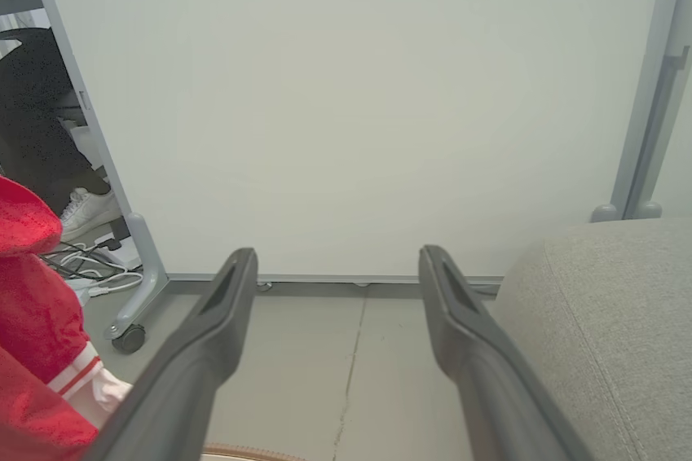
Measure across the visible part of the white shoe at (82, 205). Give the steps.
Real size ≈ 14.8 cm
Edges: (75, 189), (93, 227)
Size in pixels = √((93 - 75)² + (227 - 189)²) = 42 px
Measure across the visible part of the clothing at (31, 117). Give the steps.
Real size ≈ 50.4 cm
Edges: (8, 54), (65, 206)
Size in pixels = √((65 - 8)² + (206 - 54)²) = 162 px
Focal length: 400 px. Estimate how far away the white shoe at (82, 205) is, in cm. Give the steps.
Distance = focal length × real size / size in pixels = 400 × 14.8 / 42 = 141.0 cm
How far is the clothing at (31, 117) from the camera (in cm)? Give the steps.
Distance = focal length × real size / size in pixels = 400 × 50.4 / 162 = 124.4 cm
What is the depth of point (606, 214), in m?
0.739
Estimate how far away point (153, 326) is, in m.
0.933
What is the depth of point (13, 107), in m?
1.218
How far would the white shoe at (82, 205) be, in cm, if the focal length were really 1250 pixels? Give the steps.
Distance = focal length × real size / size in pixels = 1250 × 14.8 / 42 = 440.5 cm
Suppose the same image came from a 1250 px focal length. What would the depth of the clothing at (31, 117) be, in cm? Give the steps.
Distance = focal length × real size / size in pixels = 1250 × 50.4 / 162 = 388.9 cm
